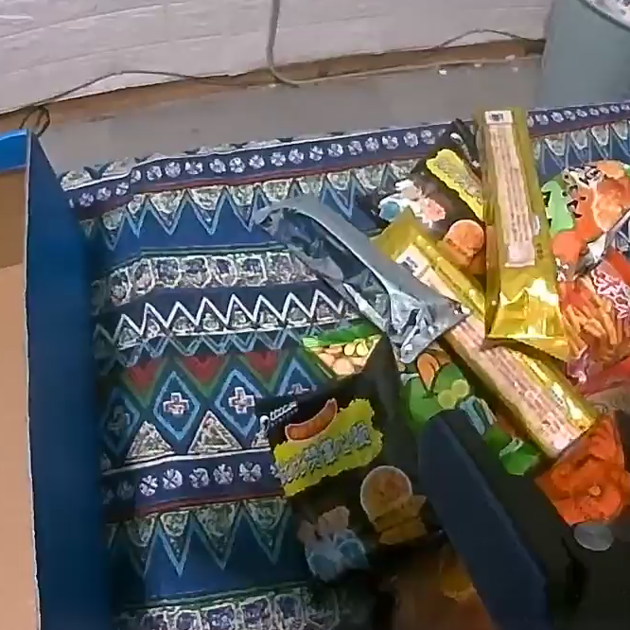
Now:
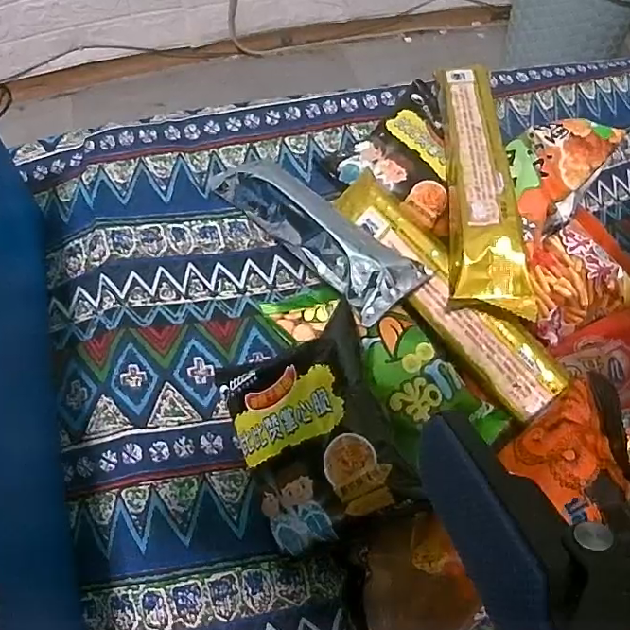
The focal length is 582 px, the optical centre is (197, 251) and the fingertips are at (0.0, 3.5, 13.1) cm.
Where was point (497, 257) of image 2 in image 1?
[532, 298]
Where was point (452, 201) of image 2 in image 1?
[489, 240]
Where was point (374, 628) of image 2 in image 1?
out of view
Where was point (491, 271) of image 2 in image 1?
[526, 311]
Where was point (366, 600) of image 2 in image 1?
[394, 626]
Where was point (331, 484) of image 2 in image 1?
[366, 514]
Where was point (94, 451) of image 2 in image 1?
[134, 476]
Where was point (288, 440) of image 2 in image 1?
[326, 470]
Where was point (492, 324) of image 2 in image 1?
[525, 363]
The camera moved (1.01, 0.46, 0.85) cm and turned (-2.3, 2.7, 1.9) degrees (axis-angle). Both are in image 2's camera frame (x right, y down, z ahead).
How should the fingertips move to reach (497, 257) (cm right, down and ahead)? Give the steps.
In image 1: (532, 298)
Lens distortion: too large to triangulate
Depth by eye ≈ 24.8 cm
Right of the camera ≈ 14.1 cm
Down from the camera ≈ 0.3 cm
Offset = (right, down, depth) - fingertips = (14.1, 0.3, 24.8) - (0.0, 3.5, 13.1) = (14.1, -3.2, 11.7) cm
Would closing now pinch that exact spot? no
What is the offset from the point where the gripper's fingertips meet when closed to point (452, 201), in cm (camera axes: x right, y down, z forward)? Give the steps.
In image 1: (489, 240)
Lens distortion: too large to triangulate
Depth by eye ≈ 29.9 cm
Right of the camera ≈ 14.1 cm
Down from the camera ≈ -2.8 cm
Offset = (right, down, depth) - fingertips = (14.1, -2.8, 29.9) - (0.0, 3.5, 13.1) = (14.1, -6.3, 16.8) cm
Would closing now pinch that exact spot? no
